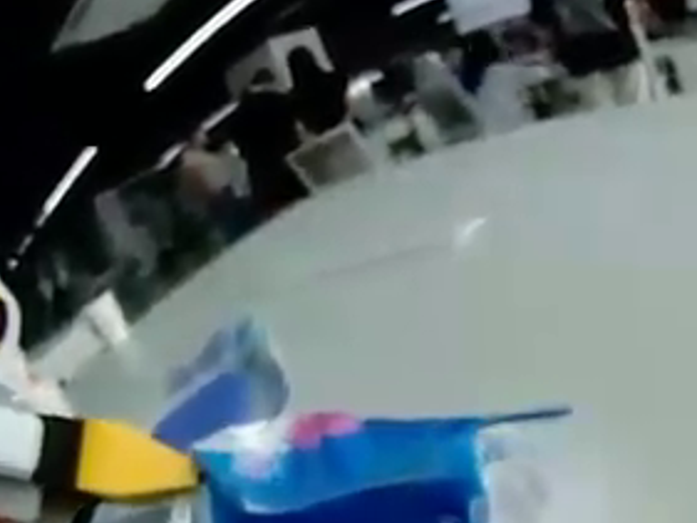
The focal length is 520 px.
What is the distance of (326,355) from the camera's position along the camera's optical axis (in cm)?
31.9

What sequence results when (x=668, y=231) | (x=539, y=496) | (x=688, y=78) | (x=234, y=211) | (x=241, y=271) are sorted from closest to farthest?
(x=539, y=496), (x=668, y=231), (x=241, y=271), (x=688, y=78), (x=234, y=211)

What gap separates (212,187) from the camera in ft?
14.524

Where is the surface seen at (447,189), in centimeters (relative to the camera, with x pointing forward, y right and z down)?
(62.1, 11.4, -8.8)

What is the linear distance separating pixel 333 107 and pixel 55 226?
119.27 inches

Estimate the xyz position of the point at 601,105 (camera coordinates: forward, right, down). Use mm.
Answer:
(2375, 1198, -856)

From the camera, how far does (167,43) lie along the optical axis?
4276 mm

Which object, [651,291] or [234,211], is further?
[234,211]

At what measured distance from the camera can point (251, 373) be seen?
0.329 m

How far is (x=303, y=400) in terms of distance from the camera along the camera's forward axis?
0.276m

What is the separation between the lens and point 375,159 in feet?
9.520

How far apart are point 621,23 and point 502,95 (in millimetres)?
845

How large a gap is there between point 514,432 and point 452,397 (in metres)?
0.043

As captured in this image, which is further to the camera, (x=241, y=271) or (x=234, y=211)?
(x=234, y=211)

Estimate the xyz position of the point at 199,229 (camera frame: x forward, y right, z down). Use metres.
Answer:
(4.553, -1.324, -0.333)

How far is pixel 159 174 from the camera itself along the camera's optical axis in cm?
471.2

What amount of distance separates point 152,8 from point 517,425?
14.026 feet

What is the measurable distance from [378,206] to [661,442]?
61.8 cm

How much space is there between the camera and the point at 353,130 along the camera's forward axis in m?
2.771

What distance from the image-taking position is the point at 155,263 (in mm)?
4708

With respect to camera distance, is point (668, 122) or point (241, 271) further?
point (241, 271)

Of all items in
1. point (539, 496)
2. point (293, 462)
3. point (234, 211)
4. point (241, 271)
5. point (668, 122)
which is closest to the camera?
point (539, 496)

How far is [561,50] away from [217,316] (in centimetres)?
236.4
